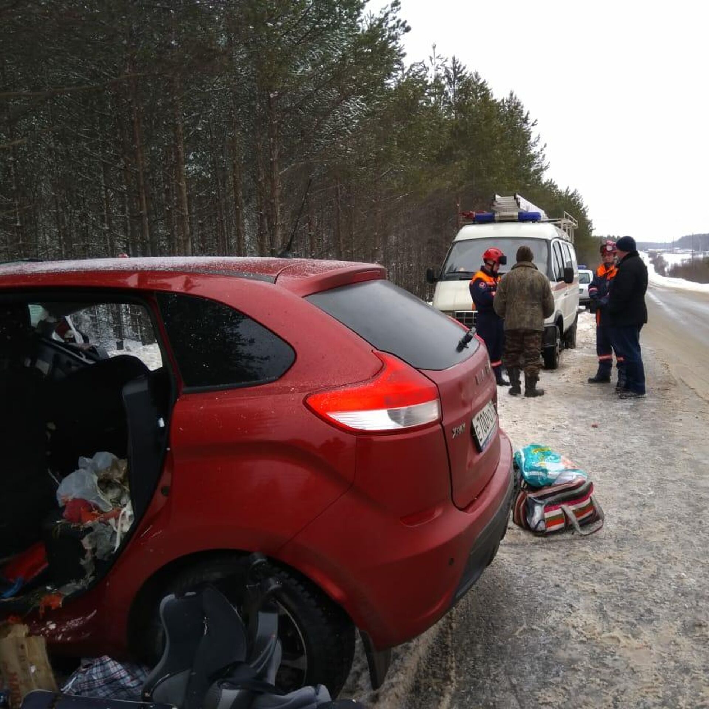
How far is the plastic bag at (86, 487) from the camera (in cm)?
269.1
